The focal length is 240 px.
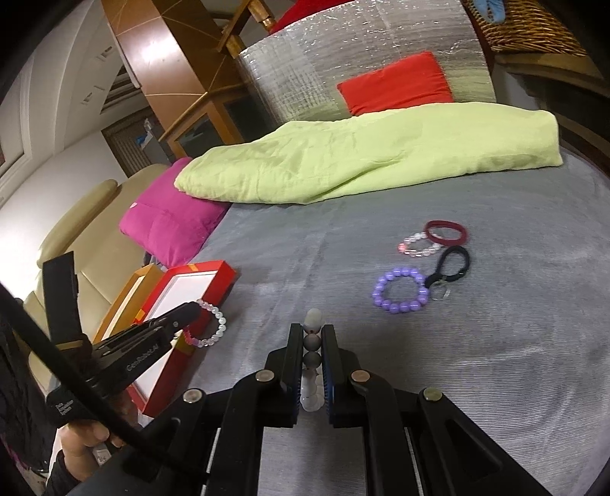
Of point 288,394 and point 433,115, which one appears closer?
point 288,394

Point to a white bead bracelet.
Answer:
[313,343]

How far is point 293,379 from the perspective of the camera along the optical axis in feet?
0.248

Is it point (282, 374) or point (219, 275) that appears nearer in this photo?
point (282, 374)

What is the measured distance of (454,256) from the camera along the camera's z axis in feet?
0.699

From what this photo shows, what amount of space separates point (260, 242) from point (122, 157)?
4600mm

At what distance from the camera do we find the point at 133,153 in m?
3.068

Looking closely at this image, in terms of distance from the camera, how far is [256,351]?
24.6 cm

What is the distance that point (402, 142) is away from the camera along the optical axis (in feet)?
1.170

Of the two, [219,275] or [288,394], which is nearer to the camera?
[288,394]

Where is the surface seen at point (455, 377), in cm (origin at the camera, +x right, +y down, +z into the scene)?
(10.9, 8.0, 13.6)

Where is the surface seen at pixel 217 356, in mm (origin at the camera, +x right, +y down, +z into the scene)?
(-114, 110, 263)

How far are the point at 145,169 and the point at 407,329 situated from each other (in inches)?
50.21

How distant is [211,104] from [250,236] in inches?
28.48

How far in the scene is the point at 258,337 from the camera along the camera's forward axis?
0.855 ft

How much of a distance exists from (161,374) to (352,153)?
472mm

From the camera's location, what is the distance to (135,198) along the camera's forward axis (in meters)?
0.785

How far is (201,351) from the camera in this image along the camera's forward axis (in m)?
0.281
